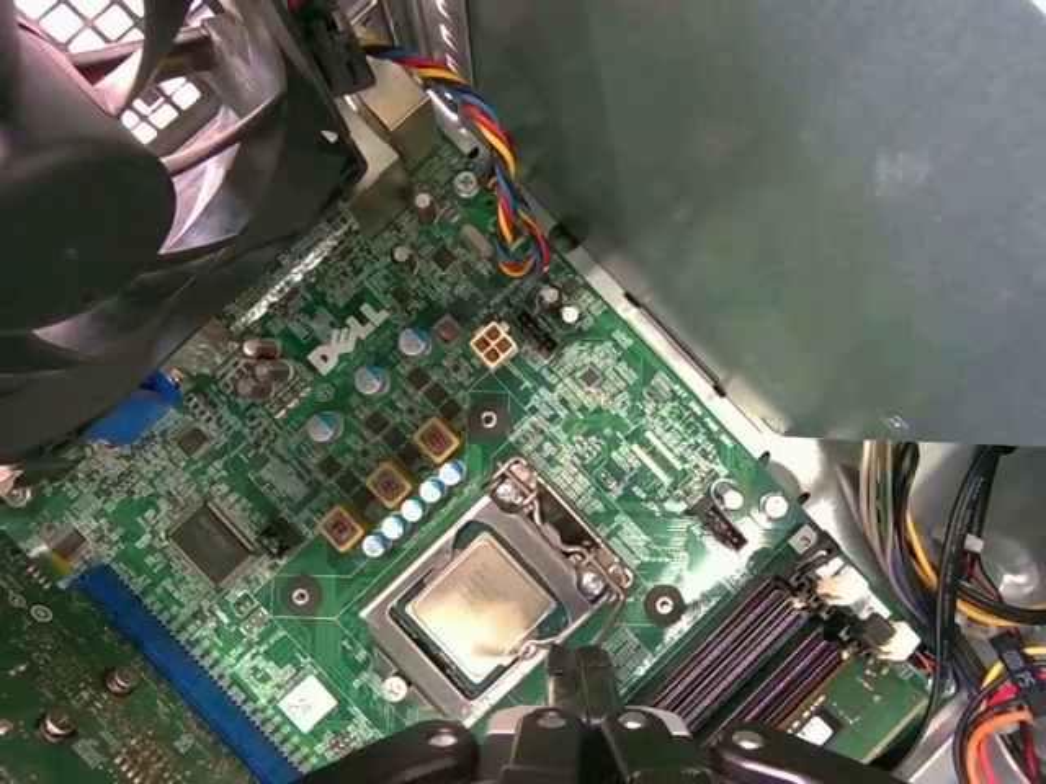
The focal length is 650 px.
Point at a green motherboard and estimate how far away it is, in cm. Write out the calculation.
Location: (241, 518)
Edge pixels: (227, 693), (630, 325)
Span in the image = sqrt((630 - 227)**2 + (693 - 325)**2) = 546 px
Real span ~ 16.0 cm
Depth = focal length * real span / span in the image = 650 * 16.0 / 546 = 19.0 cm
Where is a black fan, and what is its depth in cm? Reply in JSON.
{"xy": [128, 240], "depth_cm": 10.2}
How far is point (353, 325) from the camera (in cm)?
19.2
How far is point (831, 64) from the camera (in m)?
0.07
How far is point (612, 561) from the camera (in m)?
0.19
